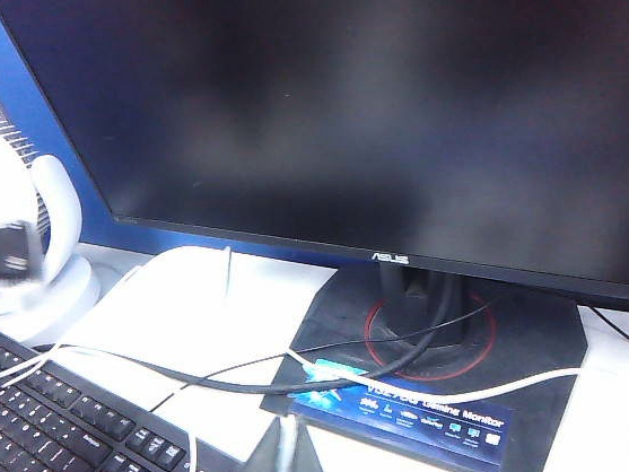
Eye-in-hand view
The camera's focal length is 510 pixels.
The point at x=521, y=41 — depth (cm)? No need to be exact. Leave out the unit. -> 24
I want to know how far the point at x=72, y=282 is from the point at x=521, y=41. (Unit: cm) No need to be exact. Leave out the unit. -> 66
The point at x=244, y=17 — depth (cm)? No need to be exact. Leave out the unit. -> 31
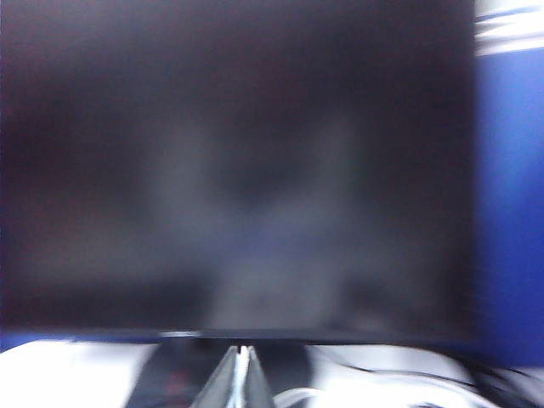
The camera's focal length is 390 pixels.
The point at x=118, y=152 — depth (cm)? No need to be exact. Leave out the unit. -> 34
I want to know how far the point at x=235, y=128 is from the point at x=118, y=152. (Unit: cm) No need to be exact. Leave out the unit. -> 11
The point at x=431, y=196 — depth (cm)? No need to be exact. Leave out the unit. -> 32
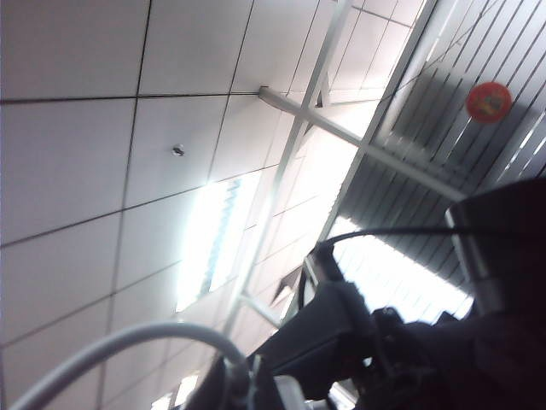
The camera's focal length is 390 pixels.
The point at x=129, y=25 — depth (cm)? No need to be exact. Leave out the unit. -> 141
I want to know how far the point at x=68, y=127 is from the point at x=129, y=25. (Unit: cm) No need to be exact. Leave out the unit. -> 44
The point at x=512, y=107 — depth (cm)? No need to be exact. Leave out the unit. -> 158
